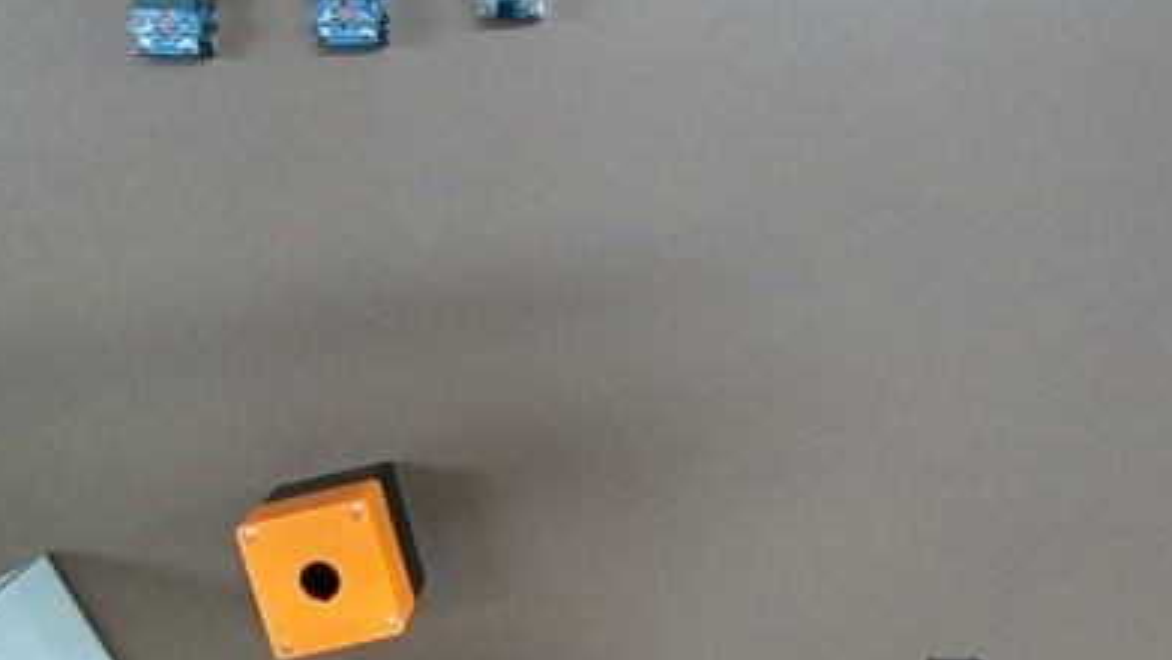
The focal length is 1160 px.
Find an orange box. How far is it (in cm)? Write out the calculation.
Location: (331, 556)
Opposite edges: (308, 481), (355, 643)
Size in the image = √((355 − 308)² + (643 − 481)²) = 169 px
True size ≈ 9.0 cm
Distance from the camera = focal length × true size ÷ size in the image = 1160 × 9.0 ÷ 169 = 61.8 cm
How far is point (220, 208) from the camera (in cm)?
64.0
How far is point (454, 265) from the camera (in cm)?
64.6
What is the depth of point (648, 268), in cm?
64.6
